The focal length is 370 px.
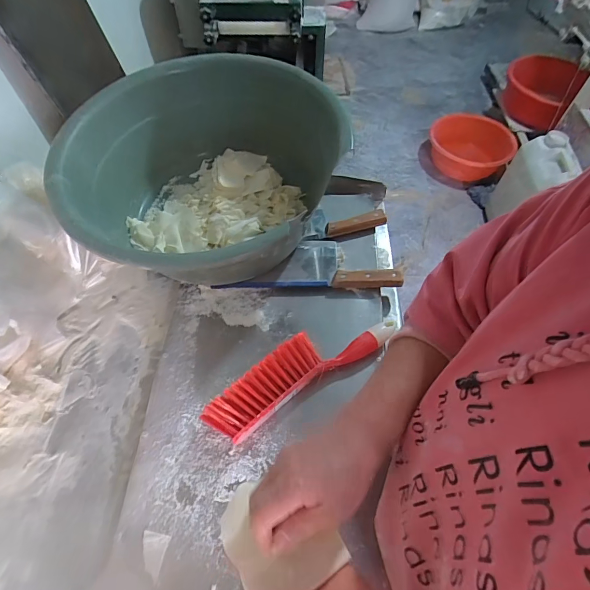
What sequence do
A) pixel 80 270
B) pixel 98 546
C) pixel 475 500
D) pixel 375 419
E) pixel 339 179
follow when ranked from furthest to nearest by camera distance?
pixel 339 179 → pixel 80 270 → pixel 98 546 → pixel 375 419 → pixel 475 500

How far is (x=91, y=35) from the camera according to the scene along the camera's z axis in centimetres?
116.8

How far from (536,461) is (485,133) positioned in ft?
7.177

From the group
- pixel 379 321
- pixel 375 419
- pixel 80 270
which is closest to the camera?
pixel 375 419

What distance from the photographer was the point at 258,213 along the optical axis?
69.2 centimetres

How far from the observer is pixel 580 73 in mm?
1653

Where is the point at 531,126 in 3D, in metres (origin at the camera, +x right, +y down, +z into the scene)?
(1.307, -0.932, 2.060)

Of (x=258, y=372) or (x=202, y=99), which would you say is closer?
(x=258, y=372)

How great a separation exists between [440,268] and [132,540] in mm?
481

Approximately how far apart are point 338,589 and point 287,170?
0.670 m

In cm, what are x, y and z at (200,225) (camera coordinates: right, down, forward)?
(-17.4, -12.8, 68.7)

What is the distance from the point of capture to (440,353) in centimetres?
35.7

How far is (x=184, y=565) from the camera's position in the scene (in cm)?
44.2

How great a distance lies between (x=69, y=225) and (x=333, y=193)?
1.624 ft

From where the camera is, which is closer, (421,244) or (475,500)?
(475,500)

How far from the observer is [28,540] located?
1.566ft

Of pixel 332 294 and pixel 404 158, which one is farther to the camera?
pixel 404 158

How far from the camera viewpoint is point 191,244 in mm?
666

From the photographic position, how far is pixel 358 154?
7.776 feet

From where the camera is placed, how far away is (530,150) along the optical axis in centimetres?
166.1

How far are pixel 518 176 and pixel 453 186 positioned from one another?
38.1 centimetres

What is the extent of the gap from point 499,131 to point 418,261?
869 millimetres

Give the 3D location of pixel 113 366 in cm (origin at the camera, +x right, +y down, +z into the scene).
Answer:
(-29.7, 11.6, 61.0)
